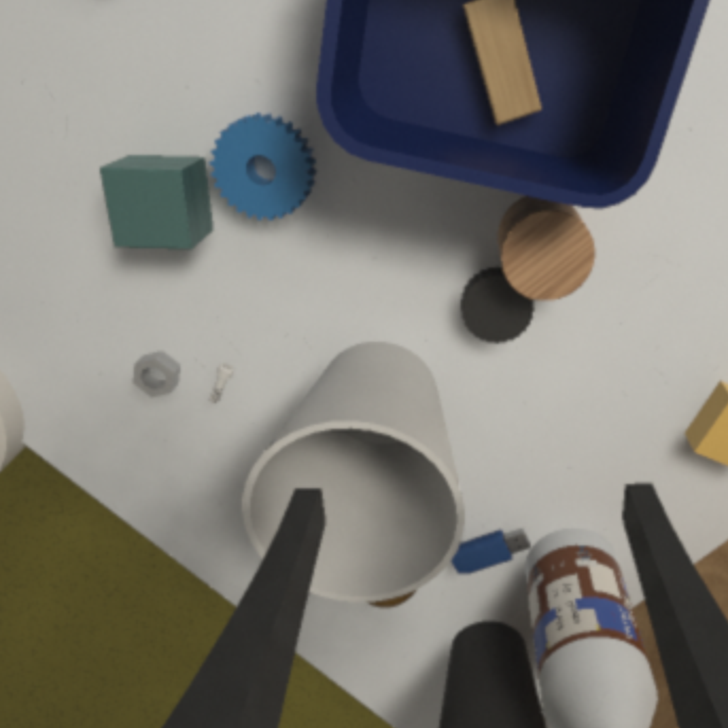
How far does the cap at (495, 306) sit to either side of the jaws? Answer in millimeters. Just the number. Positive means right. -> 12
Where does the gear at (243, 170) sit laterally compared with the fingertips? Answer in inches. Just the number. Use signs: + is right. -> -3.8
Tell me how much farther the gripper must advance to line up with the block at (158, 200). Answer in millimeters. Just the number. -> 145
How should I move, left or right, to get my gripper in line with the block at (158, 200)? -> left
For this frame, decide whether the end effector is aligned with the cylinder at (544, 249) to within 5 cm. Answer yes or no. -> yes
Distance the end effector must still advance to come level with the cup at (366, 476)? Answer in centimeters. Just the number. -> 14.6
